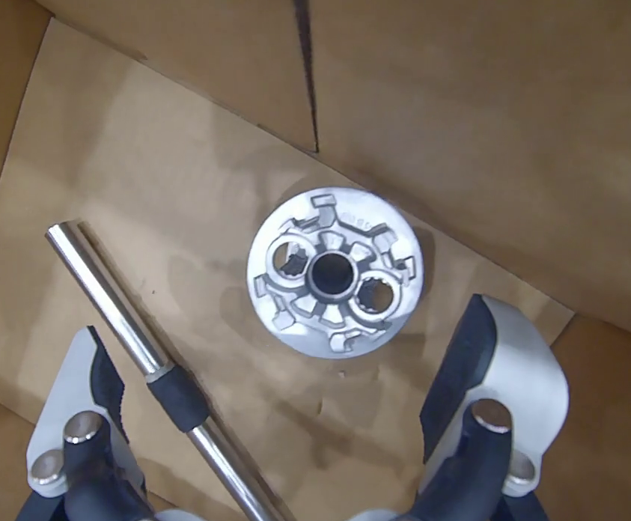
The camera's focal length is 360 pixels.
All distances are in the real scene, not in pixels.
The direct distance between the spot at x=132, y=90 and the spot at x=587, y=346 works out to 0.238m.
The actual distance between the spot at x=152, y=273 and the spot at x=252, y=345 is close to 0.065m.
Of the spot at x=152, y=273 and the spot at x=587, y=346, nearest the camera position is the spot at x=587, y=346.
Comparing how far the spot at x=599, y=407 and the spot at x=222, y=277 are from the camera, the nearer is the spot at x=599, y=407.
